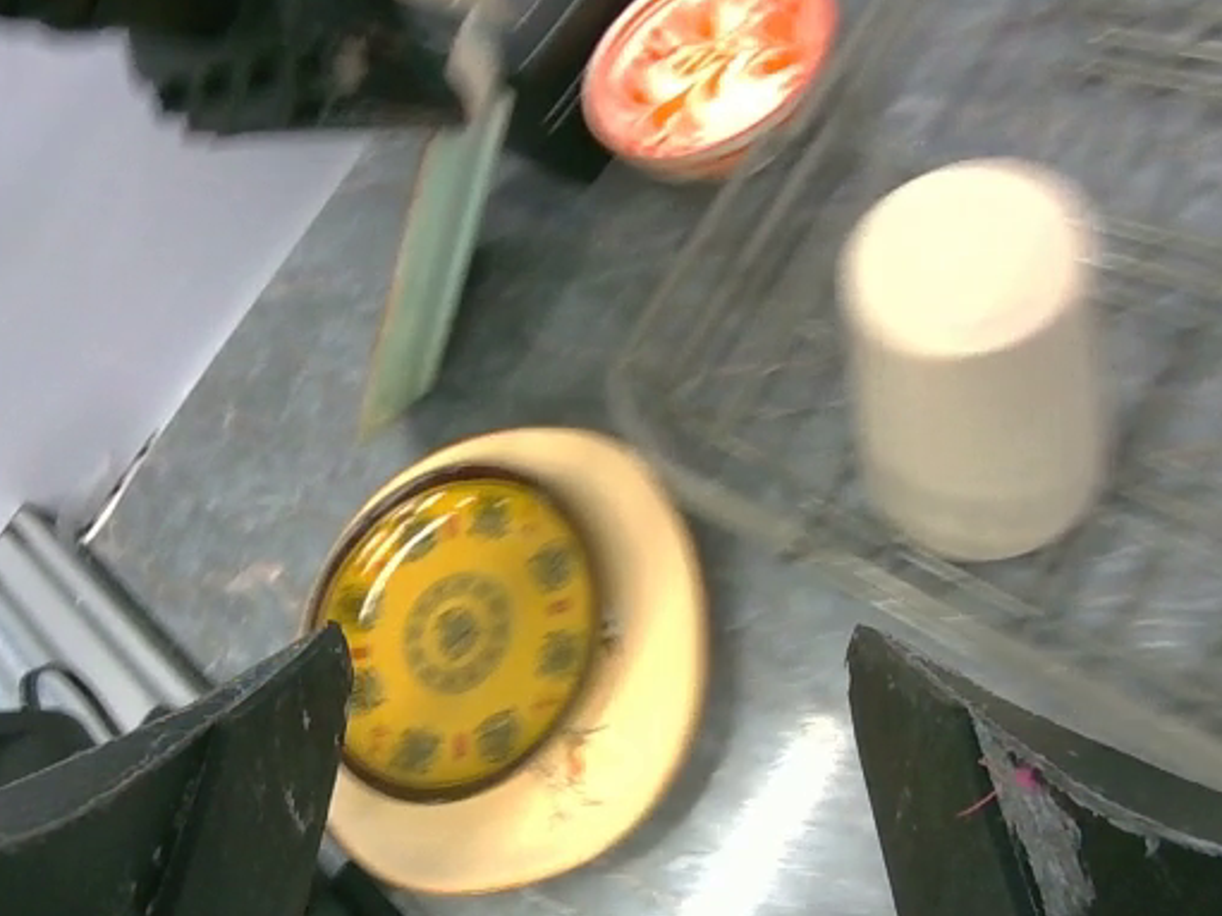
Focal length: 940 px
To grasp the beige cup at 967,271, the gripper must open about 64 mm.
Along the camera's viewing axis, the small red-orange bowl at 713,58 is 462 mm out.
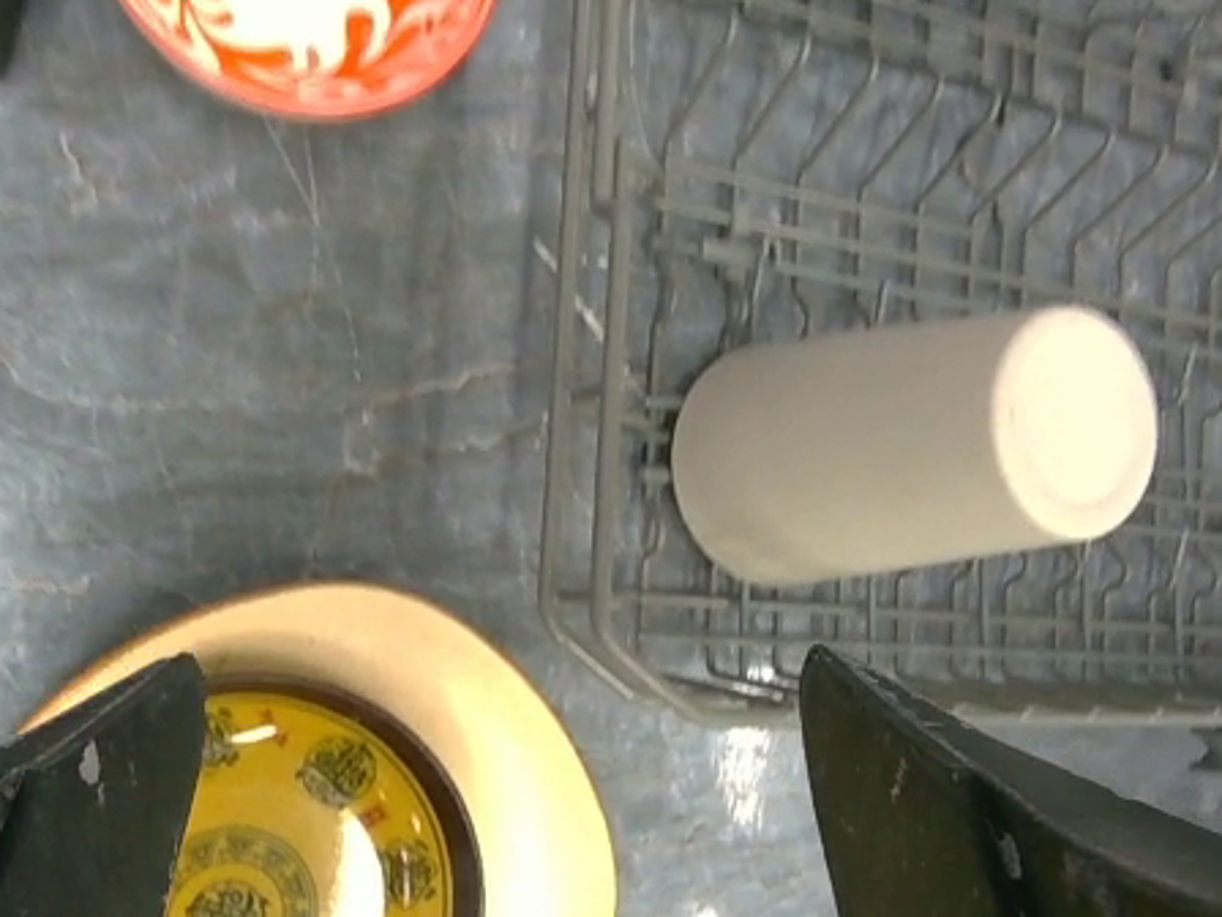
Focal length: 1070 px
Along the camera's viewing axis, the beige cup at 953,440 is 271 mm out.
